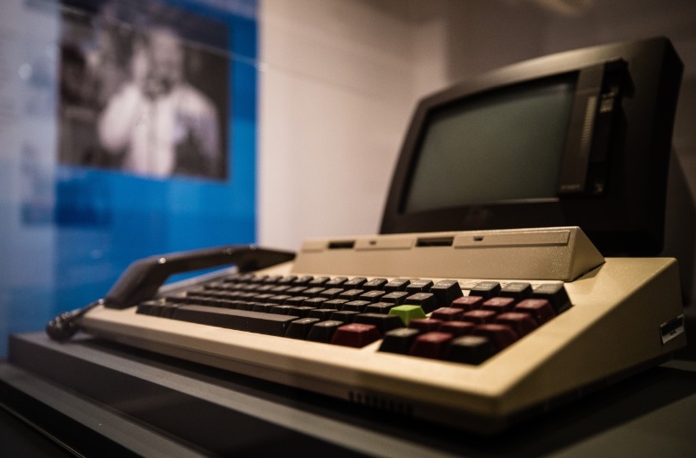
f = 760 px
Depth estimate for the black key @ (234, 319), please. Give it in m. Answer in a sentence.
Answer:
Relative to the camera, the black key @ (234, 319) sits at a depth of 0.573 m.
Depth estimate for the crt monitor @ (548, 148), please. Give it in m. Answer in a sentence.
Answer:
Relative to the camera, the crt monitor @ (548, 148) sits at a depth of 0.738 m.
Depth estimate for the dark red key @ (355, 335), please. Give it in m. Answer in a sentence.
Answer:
Relative to the camera, the dark red key @ (355, 335) sits at a depth of 0.478 m.
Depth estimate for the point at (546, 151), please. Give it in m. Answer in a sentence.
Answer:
Relative to the camera, the point at (546, 151) sits at a depth of 0.739 m.
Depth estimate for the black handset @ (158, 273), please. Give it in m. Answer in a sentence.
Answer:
Relative to the camera, the black handset @ (158, 273) sits at a depth of 0.778 m.
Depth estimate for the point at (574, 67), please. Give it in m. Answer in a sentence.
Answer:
Relative to the camera, the point at (574, 67) sits at a depth of 0.738 m.
